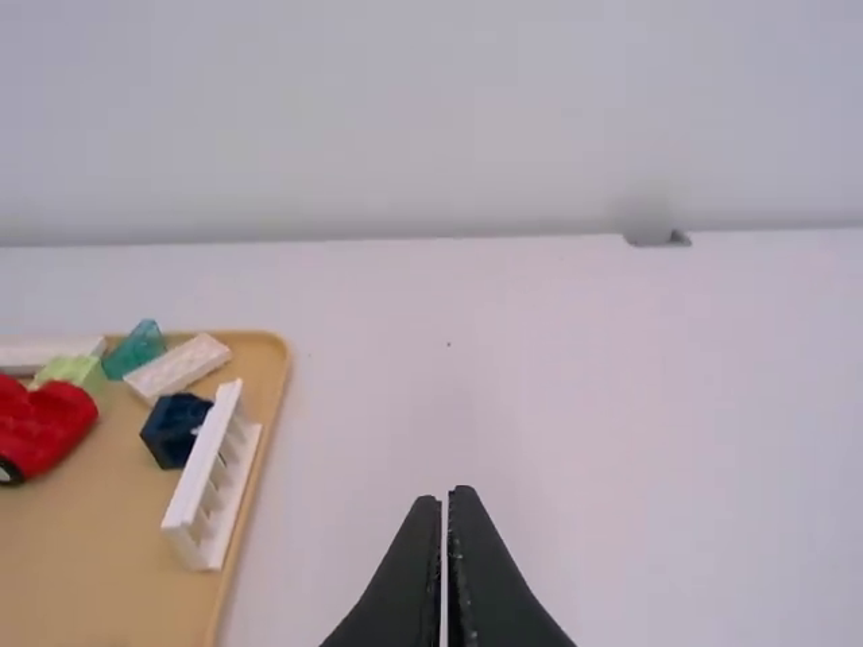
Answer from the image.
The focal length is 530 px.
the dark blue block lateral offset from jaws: 15 centimetres to the left.
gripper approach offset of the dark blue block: 17 centimetres.
